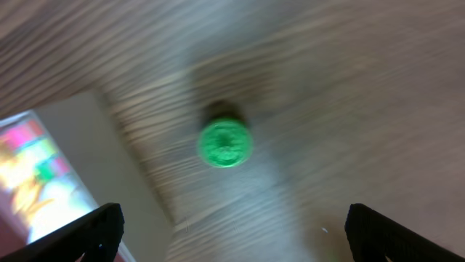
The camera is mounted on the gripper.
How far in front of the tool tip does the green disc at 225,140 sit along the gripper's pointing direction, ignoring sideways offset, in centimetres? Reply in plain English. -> 14.0 cm more.
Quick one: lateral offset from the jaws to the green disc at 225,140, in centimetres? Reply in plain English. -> Around 0.6 cm to the left.
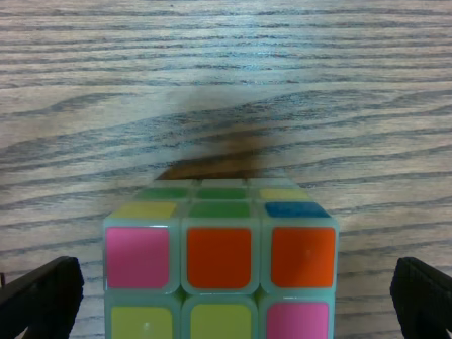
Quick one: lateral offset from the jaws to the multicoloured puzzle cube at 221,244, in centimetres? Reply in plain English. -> Around 0.2 cm to the left.
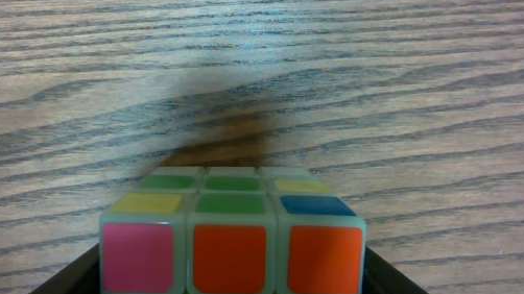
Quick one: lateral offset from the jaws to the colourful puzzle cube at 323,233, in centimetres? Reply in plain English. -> Around 2.0 cm to the right.
